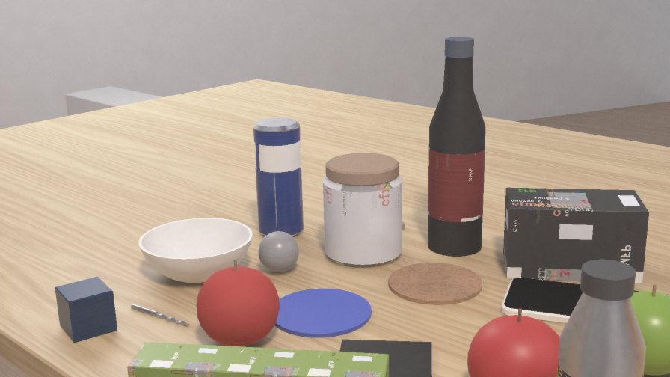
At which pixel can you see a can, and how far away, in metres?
(278, 176), 0.937 metres

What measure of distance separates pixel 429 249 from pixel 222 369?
37.2 cm

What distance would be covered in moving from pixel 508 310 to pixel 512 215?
0.344 ft

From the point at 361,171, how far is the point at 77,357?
32.7 centimetres

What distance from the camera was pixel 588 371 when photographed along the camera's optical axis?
0.481 meters

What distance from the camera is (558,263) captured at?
32.78 inches

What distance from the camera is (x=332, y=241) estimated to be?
34.77 inches

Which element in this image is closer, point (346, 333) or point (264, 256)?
point (346, 333)

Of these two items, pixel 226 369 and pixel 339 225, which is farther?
pixel 339 225

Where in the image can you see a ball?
[278, 251]

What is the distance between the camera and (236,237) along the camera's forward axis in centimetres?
90.1

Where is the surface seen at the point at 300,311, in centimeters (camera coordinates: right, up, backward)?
(-3.2, -11.5, -77.7)

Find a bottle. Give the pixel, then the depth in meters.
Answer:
(456, 158), 0.871 meters

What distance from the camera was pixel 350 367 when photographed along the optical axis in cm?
61.0

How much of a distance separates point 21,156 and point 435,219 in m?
0.757

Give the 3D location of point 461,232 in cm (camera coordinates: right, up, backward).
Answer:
(13.7, -4.7, -89.6)

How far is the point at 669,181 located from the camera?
1140 mm

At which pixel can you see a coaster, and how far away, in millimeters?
(322, 313), 773 millimeters

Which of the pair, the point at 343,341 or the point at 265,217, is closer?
the point at 343,341

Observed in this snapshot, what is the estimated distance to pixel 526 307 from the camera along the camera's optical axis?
76.4cm

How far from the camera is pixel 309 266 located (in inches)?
34.93
